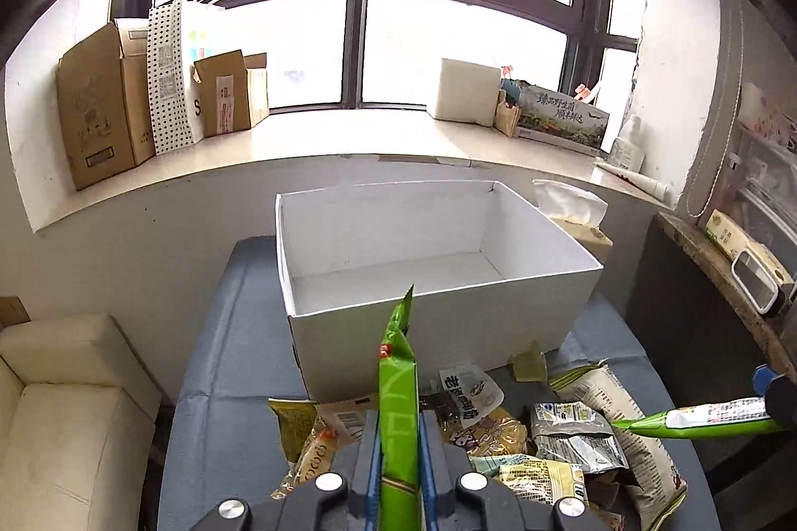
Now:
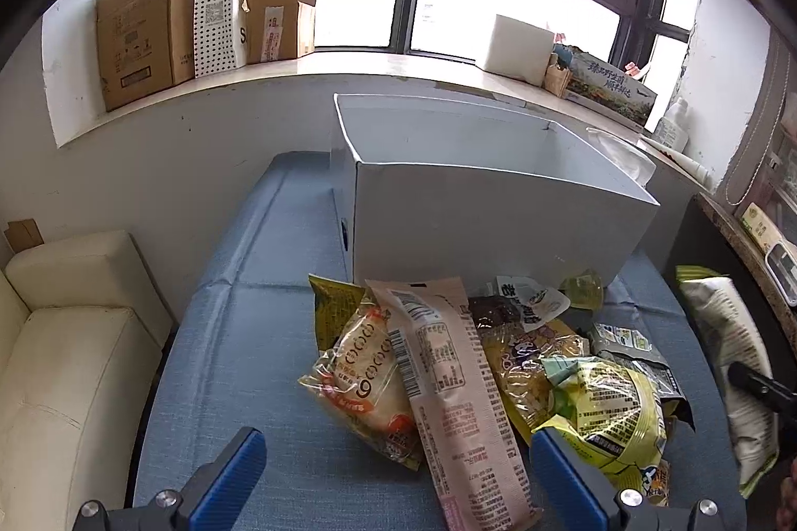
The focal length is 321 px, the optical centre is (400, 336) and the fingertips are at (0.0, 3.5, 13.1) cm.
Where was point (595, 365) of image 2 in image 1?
[515, 467]
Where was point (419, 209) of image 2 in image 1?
[352, 341]
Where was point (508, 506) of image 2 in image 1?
out of view
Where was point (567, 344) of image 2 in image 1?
[504, 432]
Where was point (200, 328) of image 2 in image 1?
[187, 441]
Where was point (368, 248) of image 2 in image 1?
[315, 375]
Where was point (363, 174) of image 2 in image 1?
[296, 325]
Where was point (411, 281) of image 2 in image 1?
[356, 397]
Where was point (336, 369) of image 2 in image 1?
[299, 486]
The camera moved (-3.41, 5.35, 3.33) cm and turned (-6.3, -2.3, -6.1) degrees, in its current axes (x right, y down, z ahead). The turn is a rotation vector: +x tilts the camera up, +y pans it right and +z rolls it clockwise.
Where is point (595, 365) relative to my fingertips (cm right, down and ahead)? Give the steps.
Match in image 1: (515, 467)
Lens distortion: too large to triangulate
Depth by eye ≈ 14.9 cm
Right of the camera ≈ 10.5 cm
Down from the camera ≈ 1.5 cm
From the fingertips = (right, down, depth) - fingertips = (10.5, 1.5, 14.9) - (0.0, 3.5, 13.1) = (10.5, -2.0, 1.8) cm
If I closed now, would that point be between the fingertips? no
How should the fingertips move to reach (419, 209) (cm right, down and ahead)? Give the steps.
Match in image 1: (352, 341)
Lens distortion: too large to triangulate
Depth by eye ≈ 18.3 cm
Right of the camera ≈ 1.1 cm
Down from the camera ≈ -7.7 cm
From the fingertips = (right, down, depth) - fingertips = (1.1, -7.7, 18.3) - (0.0, 3.5, 13.1) = (1.1, -11.2, 5.2) cm
If I closed now, would that point be between the fingertips? no
